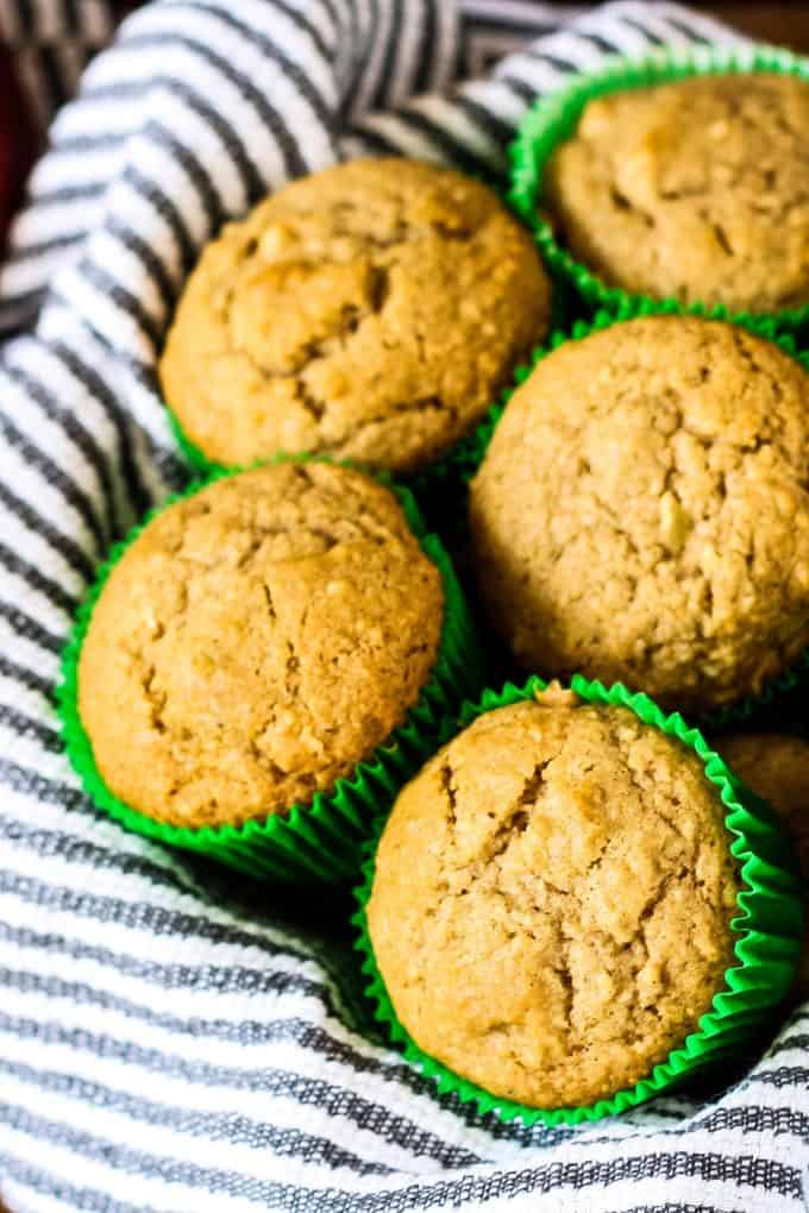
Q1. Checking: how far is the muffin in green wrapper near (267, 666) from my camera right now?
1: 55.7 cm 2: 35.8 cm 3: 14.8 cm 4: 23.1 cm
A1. 2

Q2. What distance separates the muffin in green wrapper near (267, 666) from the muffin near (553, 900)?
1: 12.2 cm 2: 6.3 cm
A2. 2

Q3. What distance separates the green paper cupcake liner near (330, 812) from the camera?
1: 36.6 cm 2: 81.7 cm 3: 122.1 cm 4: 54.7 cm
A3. 1

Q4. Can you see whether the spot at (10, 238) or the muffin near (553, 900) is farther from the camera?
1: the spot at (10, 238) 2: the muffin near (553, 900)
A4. 1

